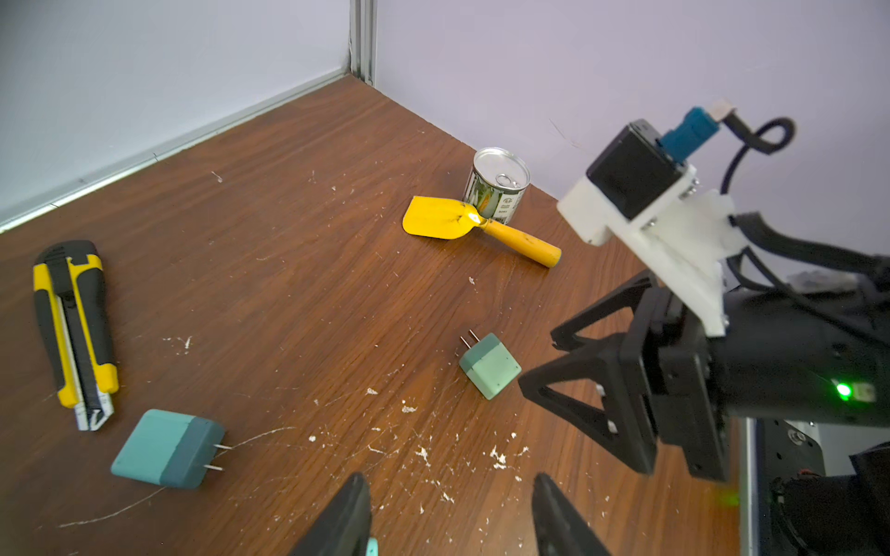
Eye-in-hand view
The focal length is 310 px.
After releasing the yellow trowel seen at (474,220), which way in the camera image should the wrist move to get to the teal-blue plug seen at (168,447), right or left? left
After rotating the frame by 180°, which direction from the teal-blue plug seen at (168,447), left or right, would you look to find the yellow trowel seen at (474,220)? left
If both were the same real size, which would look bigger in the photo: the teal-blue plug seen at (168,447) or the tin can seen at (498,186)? the teal-blue plug
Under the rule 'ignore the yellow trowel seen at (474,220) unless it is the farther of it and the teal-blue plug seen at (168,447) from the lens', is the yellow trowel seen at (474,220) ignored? no
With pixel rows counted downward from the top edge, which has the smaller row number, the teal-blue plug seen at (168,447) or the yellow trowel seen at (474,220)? the yellow trowel
